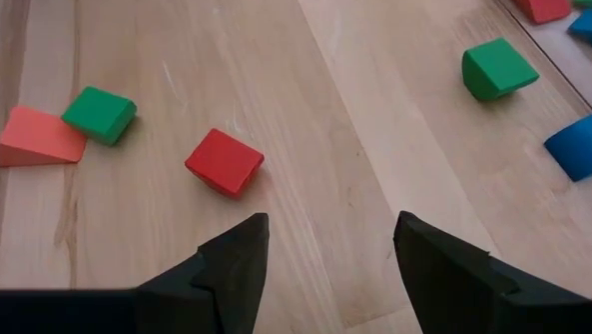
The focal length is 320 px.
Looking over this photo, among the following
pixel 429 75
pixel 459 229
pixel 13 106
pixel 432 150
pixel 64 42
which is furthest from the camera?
pixel 64 42

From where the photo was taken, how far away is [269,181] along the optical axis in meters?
0.21

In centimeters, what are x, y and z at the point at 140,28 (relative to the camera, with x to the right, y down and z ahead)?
(-13.3, -11.9, 28.2)

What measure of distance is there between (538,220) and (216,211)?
18.8cm

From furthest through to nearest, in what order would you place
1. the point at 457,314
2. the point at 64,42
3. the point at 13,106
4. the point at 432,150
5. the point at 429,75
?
the point at 64,42
the point at 13,106
the point at 429,75
the point at 432,150
the point at 457,314

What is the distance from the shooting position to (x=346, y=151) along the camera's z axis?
21.0 centimetres

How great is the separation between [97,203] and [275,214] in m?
0.12

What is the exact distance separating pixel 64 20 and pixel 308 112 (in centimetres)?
24.6

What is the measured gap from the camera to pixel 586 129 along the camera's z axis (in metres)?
0.18

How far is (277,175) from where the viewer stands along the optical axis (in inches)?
8.18

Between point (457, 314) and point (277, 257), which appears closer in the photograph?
point (457, 314)

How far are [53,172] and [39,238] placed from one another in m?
0.05

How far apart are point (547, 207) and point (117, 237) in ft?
0.84

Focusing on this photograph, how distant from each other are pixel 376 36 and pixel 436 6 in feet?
0.20

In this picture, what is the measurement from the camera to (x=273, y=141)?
219 millimetres

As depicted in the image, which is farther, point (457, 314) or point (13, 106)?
point (13, 106)

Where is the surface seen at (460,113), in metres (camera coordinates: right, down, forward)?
(0.111, -0.036, 0.215)

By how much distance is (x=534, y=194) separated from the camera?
18.5cm

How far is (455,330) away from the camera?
0.233ft

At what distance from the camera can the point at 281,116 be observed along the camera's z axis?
0.23 metres

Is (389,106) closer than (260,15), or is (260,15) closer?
(389,106)

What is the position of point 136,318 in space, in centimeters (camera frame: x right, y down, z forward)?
(-1.8, 1.7, 3.6)

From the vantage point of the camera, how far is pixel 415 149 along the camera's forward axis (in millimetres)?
206
